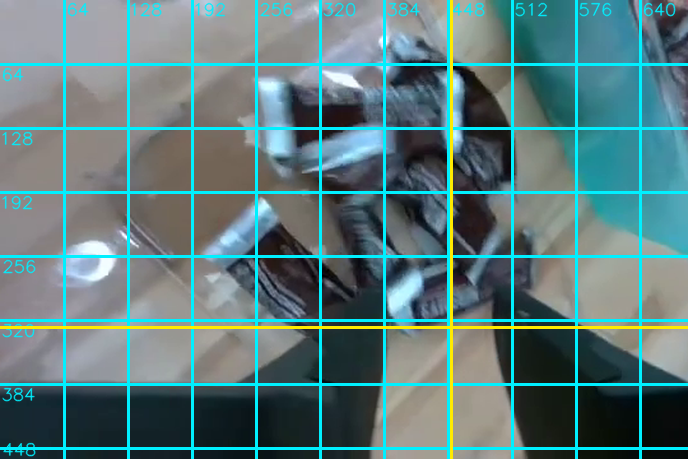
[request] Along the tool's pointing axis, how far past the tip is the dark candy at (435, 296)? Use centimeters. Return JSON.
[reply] {"value_cm": 7.3}
